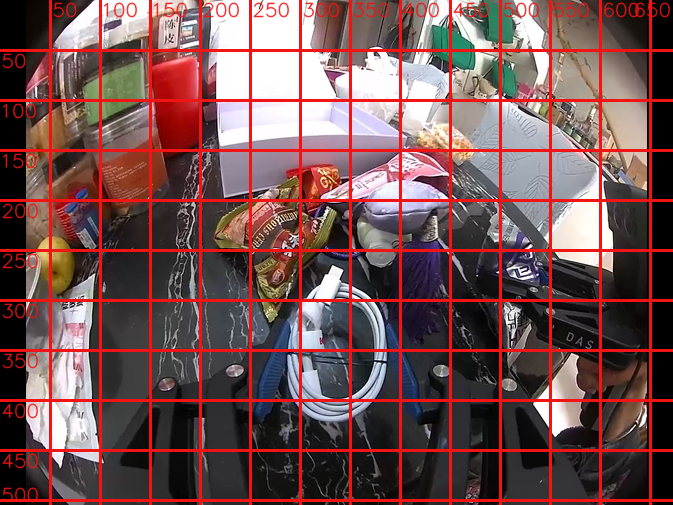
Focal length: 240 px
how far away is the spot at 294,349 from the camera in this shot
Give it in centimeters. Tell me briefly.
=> 10.7 cm.
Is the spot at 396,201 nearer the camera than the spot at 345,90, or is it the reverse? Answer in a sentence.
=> The spot at 396,201 is nearer.
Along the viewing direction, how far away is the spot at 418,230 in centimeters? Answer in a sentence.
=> It's roughly 14.4 cm from the lens.
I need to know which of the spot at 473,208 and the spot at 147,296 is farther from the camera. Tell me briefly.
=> Probably the spot at 473,208.
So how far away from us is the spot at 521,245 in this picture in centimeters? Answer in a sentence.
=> That's 13.0 cm.
